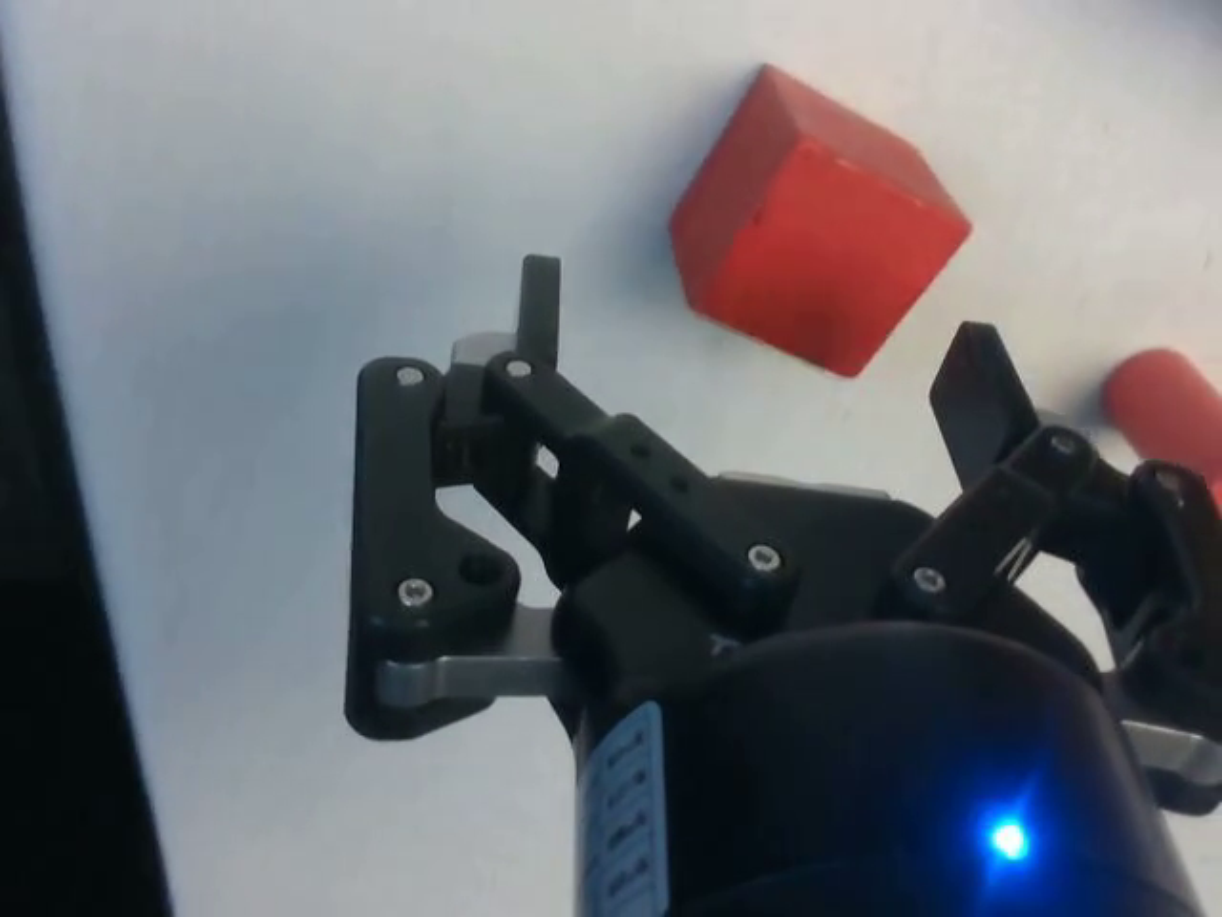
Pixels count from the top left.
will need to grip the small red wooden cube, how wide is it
Approx. 0.067 m
